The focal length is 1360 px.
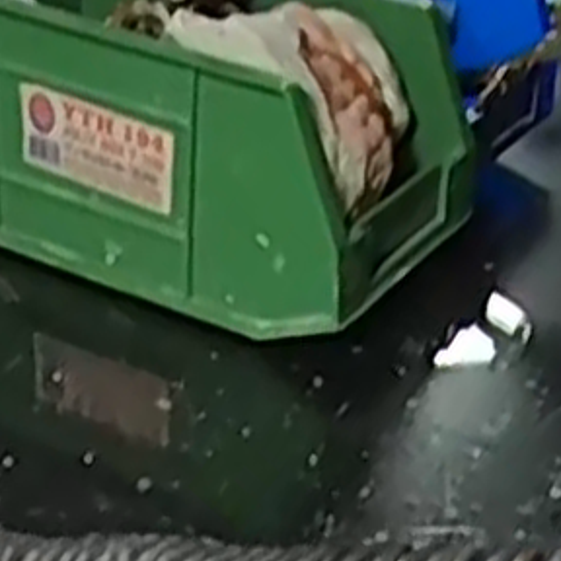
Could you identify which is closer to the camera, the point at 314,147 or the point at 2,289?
the point at 314,147

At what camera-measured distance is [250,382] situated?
0.412m

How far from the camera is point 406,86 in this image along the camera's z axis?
462 mm

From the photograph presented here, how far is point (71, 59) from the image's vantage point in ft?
1.399

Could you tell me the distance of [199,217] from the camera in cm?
42.8

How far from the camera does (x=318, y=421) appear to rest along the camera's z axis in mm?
396

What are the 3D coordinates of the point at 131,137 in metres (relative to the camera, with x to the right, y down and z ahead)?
(-0.045, -0.043, 0.428)

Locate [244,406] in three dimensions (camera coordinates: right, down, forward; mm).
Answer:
(-11, 37, 403)

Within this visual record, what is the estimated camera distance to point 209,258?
0.432 m

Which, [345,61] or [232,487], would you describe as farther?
[345,61]

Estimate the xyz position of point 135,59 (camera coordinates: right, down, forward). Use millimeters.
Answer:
(-42, -64, 412)

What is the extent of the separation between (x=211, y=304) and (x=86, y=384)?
0.073m

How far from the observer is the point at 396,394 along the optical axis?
1.351ft

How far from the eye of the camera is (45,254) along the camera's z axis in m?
0.467

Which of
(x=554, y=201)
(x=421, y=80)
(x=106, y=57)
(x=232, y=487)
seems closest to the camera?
(x=232, y=487)

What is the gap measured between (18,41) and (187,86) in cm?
6.2

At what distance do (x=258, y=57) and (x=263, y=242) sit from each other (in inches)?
2.17

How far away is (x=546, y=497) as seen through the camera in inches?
14.52

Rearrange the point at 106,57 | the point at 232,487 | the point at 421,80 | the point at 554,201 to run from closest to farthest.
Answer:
the point at 232,487
the point at 106,57
the point at 421,80
the point at 554,201

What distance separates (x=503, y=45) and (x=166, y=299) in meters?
0.198

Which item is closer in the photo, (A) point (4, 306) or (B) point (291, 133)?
(B) point (291, 133)

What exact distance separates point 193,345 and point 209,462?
67 mm
